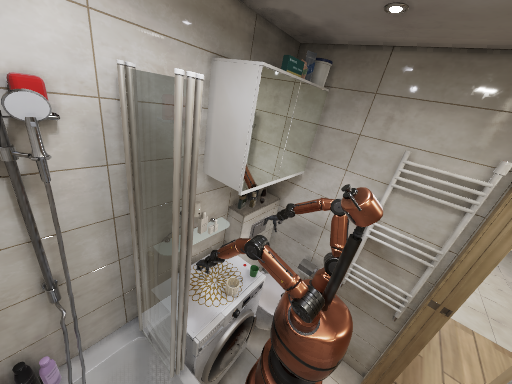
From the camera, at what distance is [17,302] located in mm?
773

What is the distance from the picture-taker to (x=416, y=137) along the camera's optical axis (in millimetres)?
1186

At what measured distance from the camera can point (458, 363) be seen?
6.594ft

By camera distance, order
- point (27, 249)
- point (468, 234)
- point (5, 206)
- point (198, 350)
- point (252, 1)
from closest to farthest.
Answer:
point (5, 206) → point (27, 249) → point (252, 1) → point (198, 350) → point (468, 234)

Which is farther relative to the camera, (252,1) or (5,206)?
(252,1)

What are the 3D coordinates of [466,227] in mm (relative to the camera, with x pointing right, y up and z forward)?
(1161, -196, 1141)

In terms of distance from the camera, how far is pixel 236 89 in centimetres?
93.7

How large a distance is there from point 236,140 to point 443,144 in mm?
1119

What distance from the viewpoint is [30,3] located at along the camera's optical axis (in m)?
0.538

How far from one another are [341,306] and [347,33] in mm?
1457

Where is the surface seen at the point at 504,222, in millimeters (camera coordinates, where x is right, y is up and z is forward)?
(1167, -143, 971)

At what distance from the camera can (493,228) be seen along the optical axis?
0.998 m

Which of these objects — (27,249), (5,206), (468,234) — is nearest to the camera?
(5,206)

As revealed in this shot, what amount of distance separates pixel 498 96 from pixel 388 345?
1.713 metres

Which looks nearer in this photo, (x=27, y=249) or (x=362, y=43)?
(x=27, y=249)

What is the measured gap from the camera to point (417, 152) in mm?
1198

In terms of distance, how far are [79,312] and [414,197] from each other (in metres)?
1.896

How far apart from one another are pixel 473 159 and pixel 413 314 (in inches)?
39.71

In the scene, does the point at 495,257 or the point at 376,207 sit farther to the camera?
the point at 495,257

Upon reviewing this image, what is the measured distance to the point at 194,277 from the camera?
1329 millimetres

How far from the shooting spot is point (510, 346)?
2.286m

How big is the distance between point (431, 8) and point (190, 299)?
168.0 centimetres

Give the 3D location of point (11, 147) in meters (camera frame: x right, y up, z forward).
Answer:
(-0.666, 0.121, 0.563)
